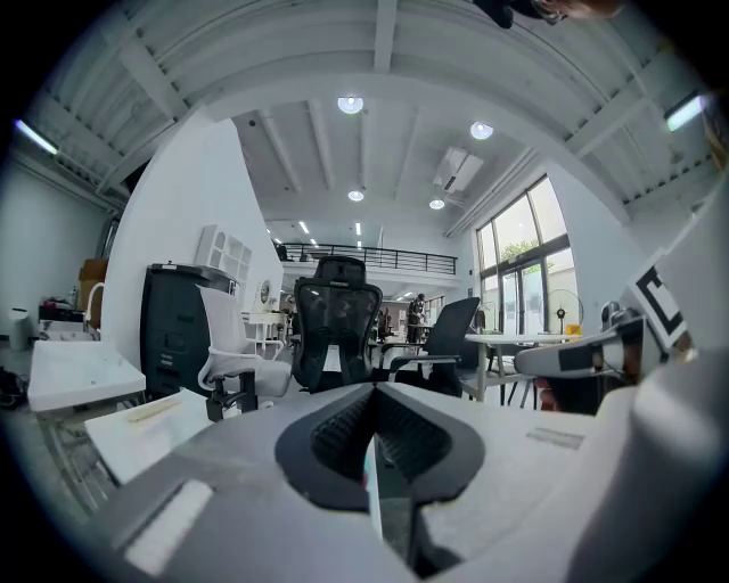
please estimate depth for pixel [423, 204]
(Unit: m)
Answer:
I'd say 5.621 m.
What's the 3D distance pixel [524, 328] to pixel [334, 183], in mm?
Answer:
roughly 7092 mm
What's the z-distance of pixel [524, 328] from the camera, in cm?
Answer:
Looks like 309.8 cm.
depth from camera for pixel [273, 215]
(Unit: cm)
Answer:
Looks like 574.4 cm.
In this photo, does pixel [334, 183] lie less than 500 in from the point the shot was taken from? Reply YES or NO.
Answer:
YES
